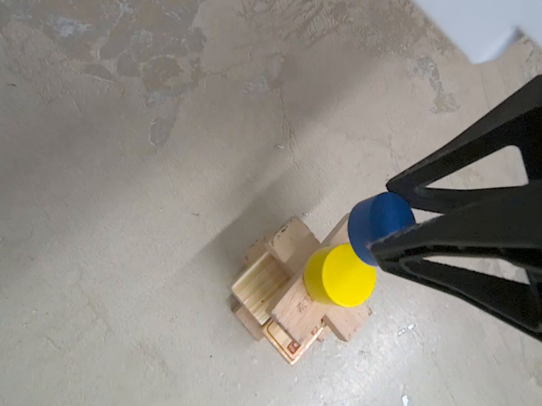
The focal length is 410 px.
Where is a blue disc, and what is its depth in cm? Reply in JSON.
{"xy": [379, 215], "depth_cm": 18.4}
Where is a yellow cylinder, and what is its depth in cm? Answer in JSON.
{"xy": [338, 277], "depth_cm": 20.8}
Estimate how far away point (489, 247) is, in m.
0.124
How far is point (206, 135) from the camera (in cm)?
30.3
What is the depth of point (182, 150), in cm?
29.5
